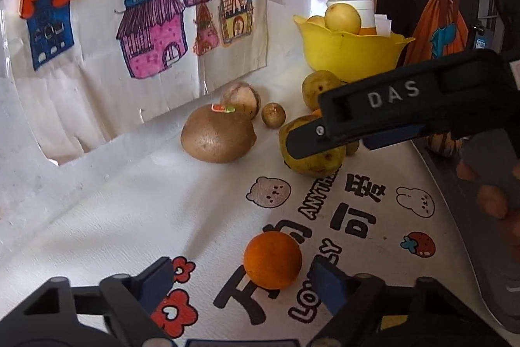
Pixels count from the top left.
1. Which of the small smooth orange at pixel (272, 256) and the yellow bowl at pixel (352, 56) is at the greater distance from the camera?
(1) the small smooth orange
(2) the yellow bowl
(2) the yellow bowl
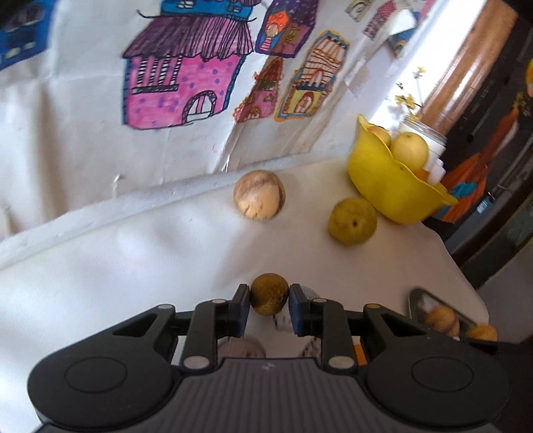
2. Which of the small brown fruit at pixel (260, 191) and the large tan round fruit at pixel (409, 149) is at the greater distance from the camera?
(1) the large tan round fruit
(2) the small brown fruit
(1) the large tan round fruit
